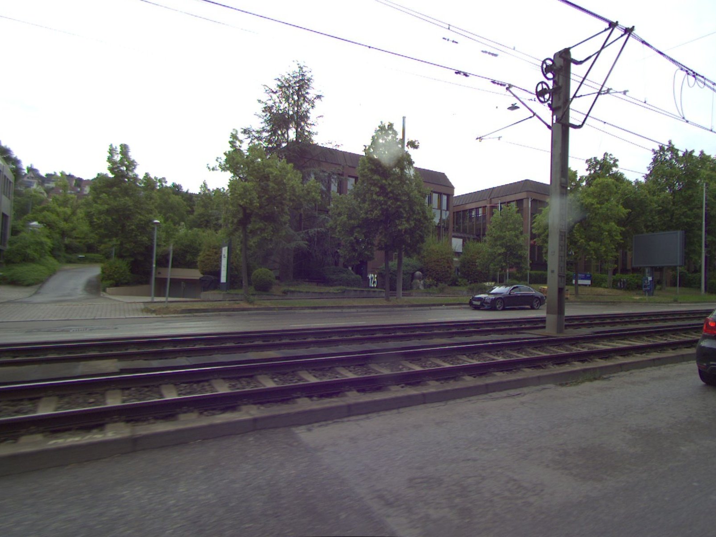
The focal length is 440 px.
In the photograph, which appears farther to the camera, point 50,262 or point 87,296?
point 50,262

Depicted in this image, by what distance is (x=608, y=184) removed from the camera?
114ft

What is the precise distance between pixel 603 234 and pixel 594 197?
3055 millimetres

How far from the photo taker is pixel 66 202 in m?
49.9

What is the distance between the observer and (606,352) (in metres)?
8.50

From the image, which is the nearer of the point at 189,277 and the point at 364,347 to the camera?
the point at 364,347

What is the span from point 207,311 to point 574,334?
14.9 meters

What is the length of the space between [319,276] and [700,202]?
38225mm

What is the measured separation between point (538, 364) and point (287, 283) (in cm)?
2353

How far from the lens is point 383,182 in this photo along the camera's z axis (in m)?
24.3

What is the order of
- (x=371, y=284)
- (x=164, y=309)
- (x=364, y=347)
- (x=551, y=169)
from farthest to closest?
(x=371, y=284) > (x=164, y=309) > (x=551, y=169) > (x=364, y=347)

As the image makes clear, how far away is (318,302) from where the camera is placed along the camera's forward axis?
911 inches

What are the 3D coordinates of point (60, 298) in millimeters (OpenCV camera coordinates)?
(-15197, 1469, 22303)

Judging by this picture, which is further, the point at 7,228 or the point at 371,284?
the point at 7,228

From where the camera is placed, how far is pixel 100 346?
28.2ft

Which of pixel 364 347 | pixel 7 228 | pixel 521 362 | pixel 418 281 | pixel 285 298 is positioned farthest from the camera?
pixel 7 228

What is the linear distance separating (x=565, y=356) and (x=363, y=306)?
1626 centimetres

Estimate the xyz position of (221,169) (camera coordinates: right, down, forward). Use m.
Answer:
(-6.28, -4.36, 20.18)

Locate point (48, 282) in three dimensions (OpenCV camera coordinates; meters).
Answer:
(-20.96, 0.93, 29.59)

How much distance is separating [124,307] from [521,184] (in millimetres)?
41833

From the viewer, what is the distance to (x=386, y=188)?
2458 cm

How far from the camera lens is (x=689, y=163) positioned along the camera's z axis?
1811 inches

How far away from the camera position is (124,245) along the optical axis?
105 feet
